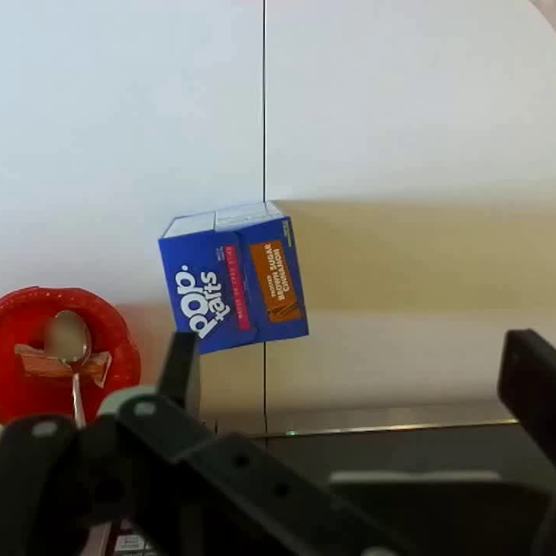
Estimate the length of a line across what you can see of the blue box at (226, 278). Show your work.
True size ≈ 9.4 cm
Edges: (169, 289), (298, 266)
Size in pixels = √((298 − 169)² + (289 − 266)²) = 131 px
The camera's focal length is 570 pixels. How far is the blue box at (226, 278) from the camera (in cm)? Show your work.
Depth = focal length × true size / size in pixels = 570 × 9.4 / 131 = 40.9 cm
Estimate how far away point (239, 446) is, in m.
0.096
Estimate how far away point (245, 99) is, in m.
0.514
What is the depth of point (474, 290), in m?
0.562
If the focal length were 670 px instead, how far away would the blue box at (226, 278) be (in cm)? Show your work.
Depth = focal length × true size / size in pixels = 670 × 9.4 / 131 = 48.1 cm
